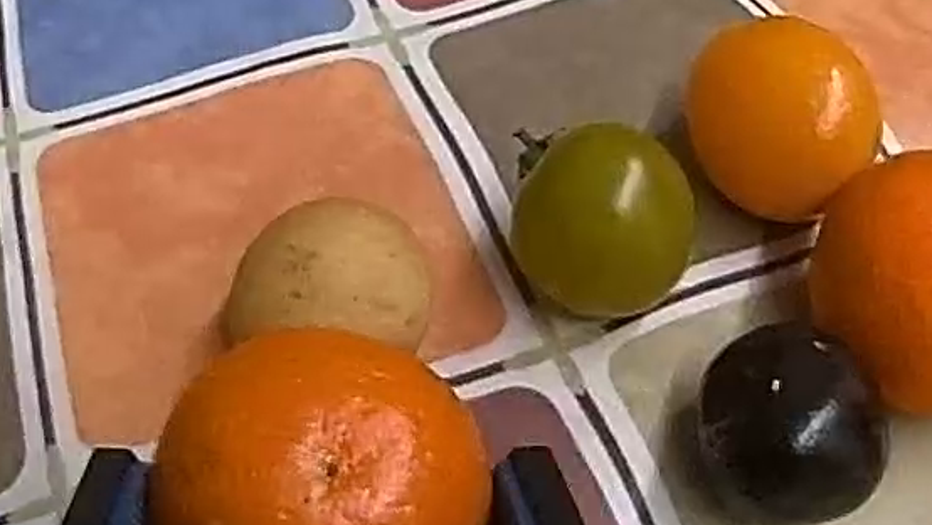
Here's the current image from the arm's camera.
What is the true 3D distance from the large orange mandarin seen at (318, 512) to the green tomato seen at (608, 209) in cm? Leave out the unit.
6.2
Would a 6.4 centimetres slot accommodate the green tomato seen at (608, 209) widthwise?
yes
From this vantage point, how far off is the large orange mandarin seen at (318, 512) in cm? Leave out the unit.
10.4
